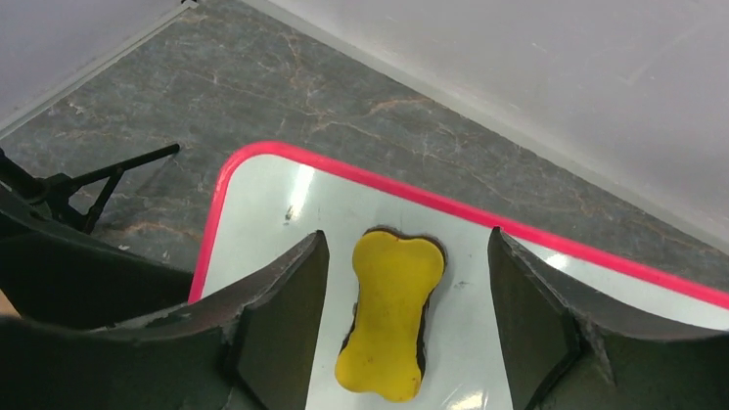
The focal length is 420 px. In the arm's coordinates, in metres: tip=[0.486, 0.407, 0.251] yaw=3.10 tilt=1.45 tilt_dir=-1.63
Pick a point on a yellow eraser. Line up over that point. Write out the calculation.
Yellow eraser: at (389, 311)
Going straight down, the gripper lands at: (401, 266)
Gap right in the image ≈ -0.003 m
Gap up in the image ≈ -0.014 m
Image right, in the arm's axes = (cos(yaw), sin(yaw)) = (cos(3.10), sin(3.10)) = (-0.999, 0.042)
Image up, in the arm's axes = (-sin(yaw), cos(yaw)) = (-0.042, -0.999)
Move = gap right * image right + gap up * image up = -0.003 * (-0.999, 0.042) + (-0.014) * (-0.042, -0.999) = (0.004, 0.014) m
Target = tip + move = (0.486, 0.407) + (0.004, 0.014) = (0.490, 0.421) m
Distance to move = sqrt(0.004^2 + 0.014^2) = 0.015 m
Already lined up (within 0.02 m)? 0.015 < 0.02, so yes
